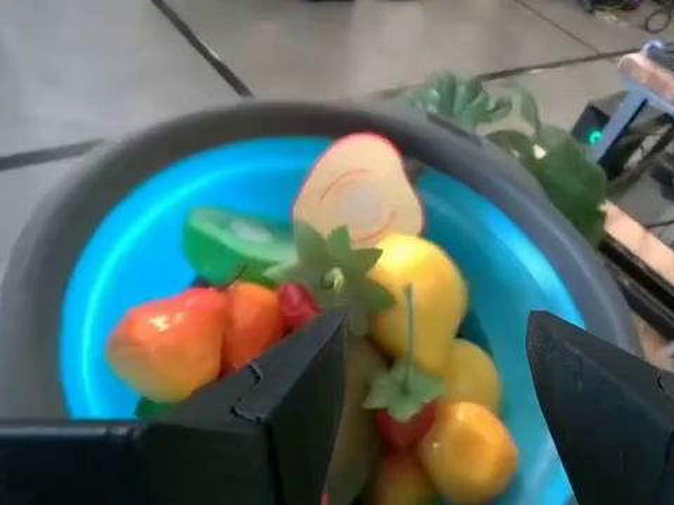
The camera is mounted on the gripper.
To pass between the red fruit at x=295, y=303 and the orange-red fruit at x=163, y=344 without going around either, which side of the orange-red fruit at x=163, y=344 should the fingers skim past, right or left? -> Right.
To come at the orange-red fruit at x=163, y=344 from its side facing the gripper, should you approach it from its left or right, in the camera's view? -> Right.
